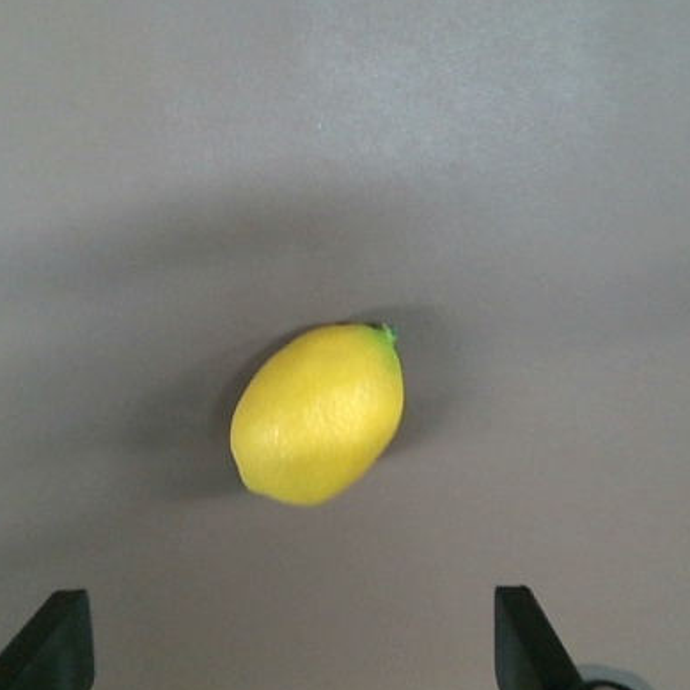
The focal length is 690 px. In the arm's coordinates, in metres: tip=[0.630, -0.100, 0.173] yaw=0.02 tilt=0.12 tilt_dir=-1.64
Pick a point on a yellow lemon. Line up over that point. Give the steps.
Yellow lemon: at (318, 414)
Where the gripper would land: (312, 425)
Gap right in the picture ≈ 0.002 m
Gap up in the picture ≈ 0.005 m
Picture right, in the arm's axes = (cos(yaw), sin(yaw)) = (cos(0.02), sin(0.02)) = (1.000, 0.020)
Picture up, in the arm's axes = (-sin(yaw), cos(yaw)) = (-0.020, 1.000)
Move = gap right * picture right + gap up * picture up = 0.002 * (1.000, 0.020) + 0.005 * (-0.020, 1.000) = (0.002, 0.005) m
Target = tip + move = (0.630, -0.100) + (0.002, 0.005) = (0.632, -0.095) m
Distance to move = sqrt(0.002^2 + 0.005^2) = 0.005 m
Lined up before the move (within 0.02 m)? 0.005 < 0.02, so yes
